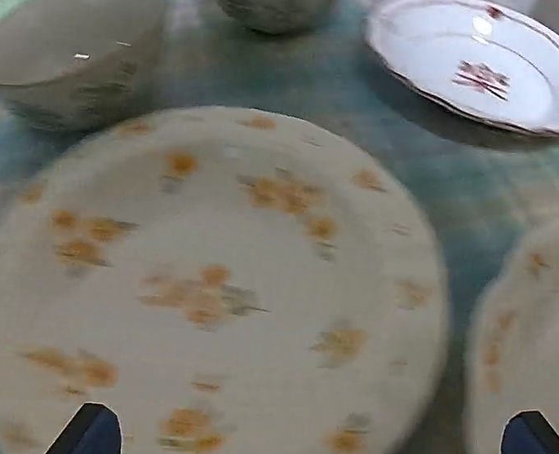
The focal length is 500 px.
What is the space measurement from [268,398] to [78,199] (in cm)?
13.1

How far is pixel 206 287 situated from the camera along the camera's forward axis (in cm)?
22.4

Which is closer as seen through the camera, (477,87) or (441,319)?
(441,319)

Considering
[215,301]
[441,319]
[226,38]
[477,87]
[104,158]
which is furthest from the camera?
[226,38]

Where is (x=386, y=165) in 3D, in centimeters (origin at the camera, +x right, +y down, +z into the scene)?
(6.1, -3.5, 28.1)

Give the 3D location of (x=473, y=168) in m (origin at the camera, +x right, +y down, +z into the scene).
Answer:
(0.115, -0.036, 0.282)

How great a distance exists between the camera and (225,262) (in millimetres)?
231

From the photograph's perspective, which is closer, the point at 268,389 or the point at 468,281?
the point at 268,389

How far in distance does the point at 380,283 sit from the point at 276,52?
0.725ft

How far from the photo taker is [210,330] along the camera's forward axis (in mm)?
211

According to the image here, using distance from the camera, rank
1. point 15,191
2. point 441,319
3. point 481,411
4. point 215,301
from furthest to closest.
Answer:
point 15,191 > point 215,301 > point 441,319 > point 481,411

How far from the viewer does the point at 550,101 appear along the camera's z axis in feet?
1.04

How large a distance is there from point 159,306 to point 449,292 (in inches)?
5.33

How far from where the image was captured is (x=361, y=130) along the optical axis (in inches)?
11.76

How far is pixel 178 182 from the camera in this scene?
24.9 centimetres

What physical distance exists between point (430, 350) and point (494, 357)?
28mm

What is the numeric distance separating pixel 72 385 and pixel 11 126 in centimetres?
20.9

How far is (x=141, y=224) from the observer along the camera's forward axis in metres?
0.24

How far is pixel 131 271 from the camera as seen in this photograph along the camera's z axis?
228mm

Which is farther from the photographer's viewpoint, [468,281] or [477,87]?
[477,87]

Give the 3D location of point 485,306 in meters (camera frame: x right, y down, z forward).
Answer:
(0.080, 0.030, 0.182)

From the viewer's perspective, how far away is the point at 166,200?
0.25 metres

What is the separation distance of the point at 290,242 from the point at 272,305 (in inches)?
1.28
